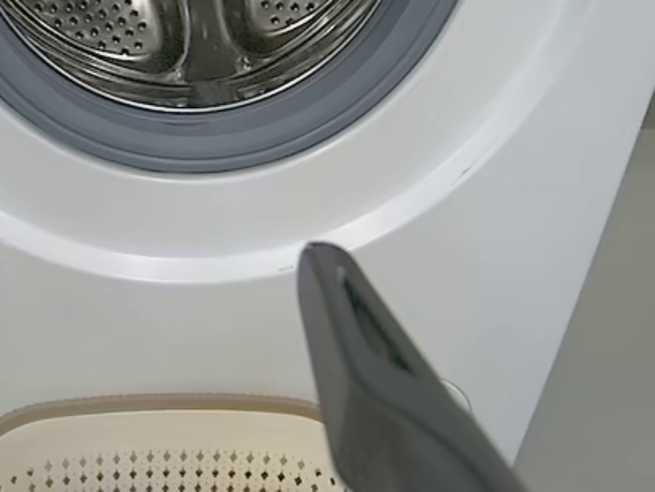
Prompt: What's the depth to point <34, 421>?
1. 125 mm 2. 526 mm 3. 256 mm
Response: 2. 526 mm

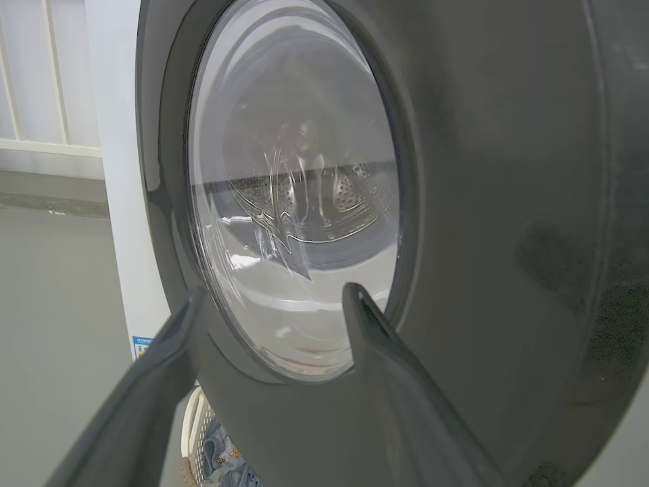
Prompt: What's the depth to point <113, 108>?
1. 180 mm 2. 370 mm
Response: 2. 370 mm

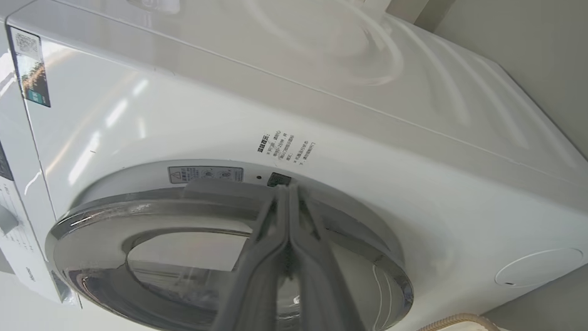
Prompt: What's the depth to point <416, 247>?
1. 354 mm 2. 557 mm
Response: 1. 354 mm

